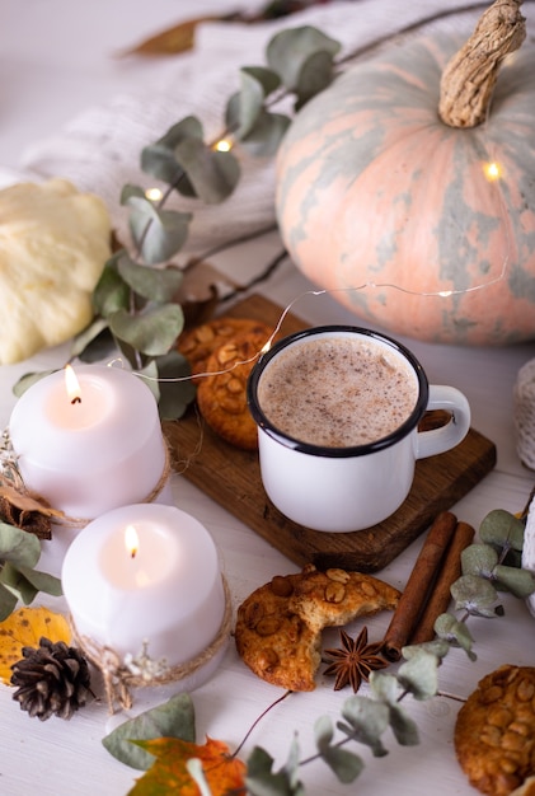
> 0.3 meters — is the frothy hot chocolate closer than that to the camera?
no
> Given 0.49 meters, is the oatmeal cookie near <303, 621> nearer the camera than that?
no
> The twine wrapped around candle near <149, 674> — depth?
The depth is 0.643 meters.
